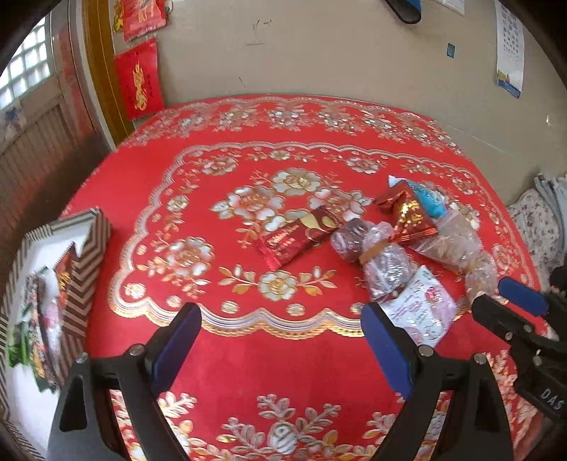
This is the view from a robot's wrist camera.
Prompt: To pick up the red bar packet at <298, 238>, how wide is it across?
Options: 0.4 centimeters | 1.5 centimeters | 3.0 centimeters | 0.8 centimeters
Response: 3.0 centimeters

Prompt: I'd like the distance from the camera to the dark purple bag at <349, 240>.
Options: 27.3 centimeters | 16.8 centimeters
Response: 16.8 centimeters

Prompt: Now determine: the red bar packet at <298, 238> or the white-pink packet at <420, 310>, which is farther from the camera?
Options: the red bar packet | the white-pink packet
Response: the red bar packet

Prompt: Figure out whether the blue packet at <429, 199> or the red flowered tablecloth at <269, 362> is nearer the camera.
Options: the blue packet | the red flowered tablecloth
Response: the red flowered tablecloth

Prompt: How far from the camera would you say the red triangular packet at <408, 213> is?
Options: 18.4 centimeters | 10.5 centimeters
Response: 18.4 centimeters

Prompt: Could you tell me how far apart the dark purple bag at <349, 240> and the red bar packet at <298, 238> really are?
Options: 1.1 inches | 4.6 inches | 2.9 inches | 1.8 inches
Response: 1.8 inches

